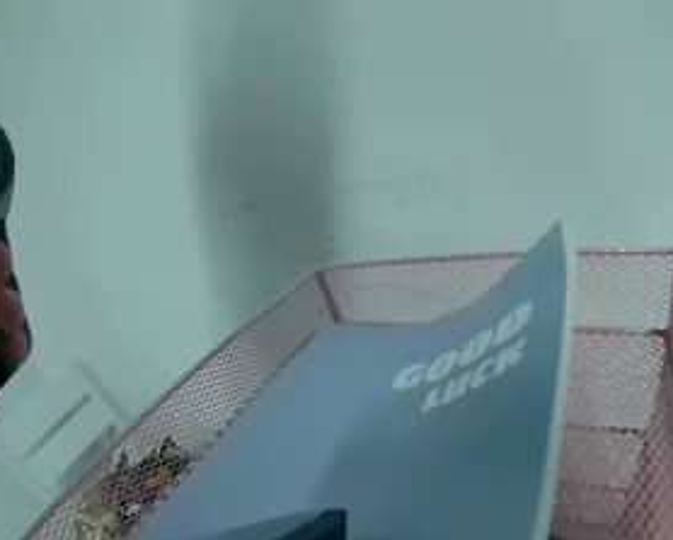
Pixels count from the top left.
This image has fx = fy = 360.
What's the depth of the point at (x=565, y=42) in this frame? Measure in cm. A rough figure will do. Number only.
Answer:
29
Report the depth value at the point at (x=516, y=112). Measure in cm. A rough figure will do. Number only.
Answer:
34
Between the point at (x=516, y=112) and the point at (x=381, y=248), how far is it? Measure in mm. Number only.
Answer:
220
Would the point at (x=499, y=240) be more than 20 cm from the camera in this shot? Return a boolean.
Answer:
True
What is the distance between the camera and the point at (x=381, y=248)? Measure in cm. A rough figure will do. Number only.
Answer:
46
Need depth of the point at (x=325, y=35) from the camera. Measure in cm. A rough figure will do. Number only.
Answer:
40
